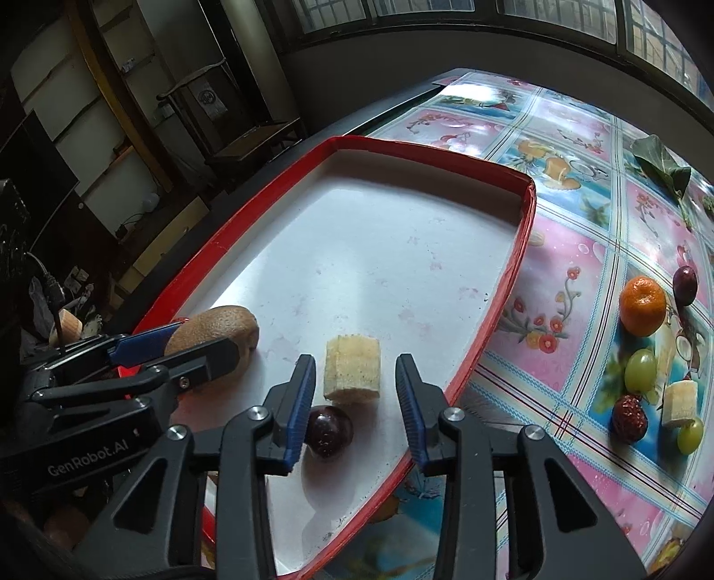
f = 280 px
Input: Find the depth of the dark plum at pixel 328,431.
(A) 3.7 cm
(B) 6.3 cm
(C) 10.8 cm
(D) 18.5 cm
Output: C
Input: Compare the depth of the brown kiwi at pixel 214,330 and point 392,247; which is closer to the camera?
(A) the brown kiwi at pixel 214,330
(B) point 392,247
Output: A
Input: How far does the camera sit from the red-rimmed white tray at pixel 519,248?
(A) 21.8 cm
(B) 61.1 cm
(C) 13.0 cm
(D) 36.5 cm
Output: C
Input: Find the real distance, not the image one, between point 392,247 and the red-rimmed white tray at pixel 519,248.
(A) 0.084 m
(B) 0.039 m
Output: A
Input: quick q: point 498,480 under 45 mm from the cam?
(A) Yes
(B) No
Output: B
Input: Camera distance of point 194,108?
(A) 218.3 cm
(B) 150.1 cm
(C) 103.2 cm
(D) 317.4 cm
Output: C
